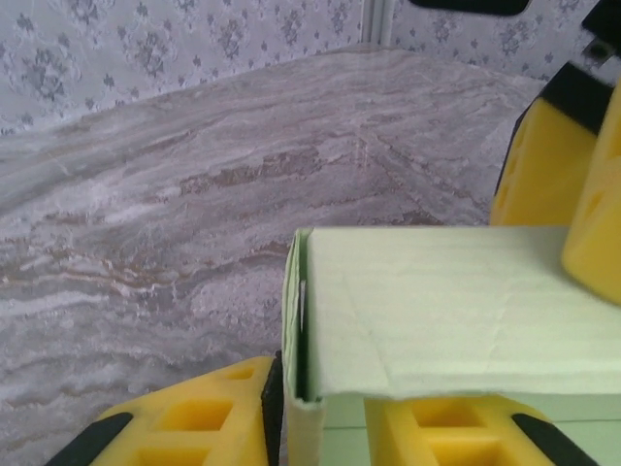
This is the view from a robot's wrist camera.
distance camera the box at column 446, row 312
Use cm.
7.0 centimetres.
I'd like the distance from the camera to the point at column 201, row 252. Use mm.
228 millimetres.
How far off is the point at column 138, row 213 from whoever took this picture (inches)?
10.2 inches.
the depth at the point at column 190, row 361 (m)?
0.171 metres.
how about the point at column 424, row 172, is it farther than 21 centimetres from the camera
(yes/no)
Yes.
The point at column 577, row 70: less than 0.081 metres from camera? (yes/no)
No.
